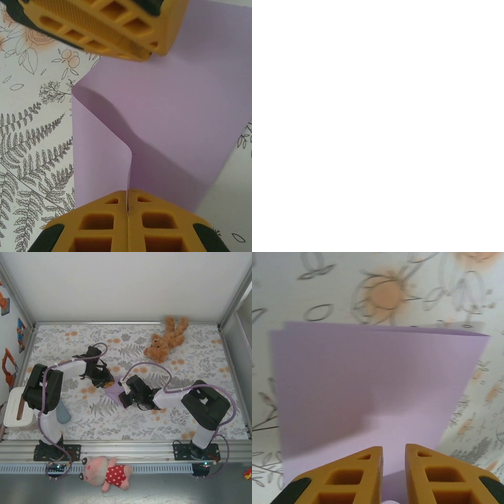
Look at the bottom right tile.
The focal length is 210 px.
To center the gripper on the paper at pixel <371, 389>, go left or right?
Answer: Left.
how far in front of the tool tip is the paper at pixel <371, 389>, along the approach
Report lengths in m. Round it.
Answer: Approximately 0.01 m.
